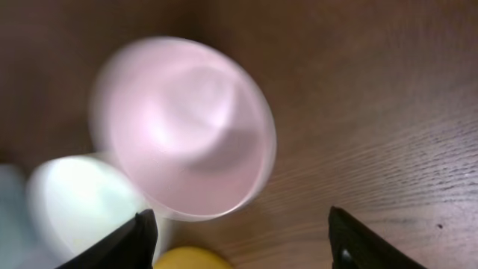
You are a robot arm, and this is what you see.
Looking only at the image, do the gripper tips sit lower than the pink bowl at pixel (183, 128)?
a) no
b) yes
b
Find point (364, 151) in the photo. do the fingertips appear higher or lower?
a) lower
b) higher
a
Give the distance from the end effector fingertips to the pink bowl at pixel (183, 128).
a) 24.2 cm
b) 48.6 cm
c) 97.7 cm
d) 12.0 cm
d
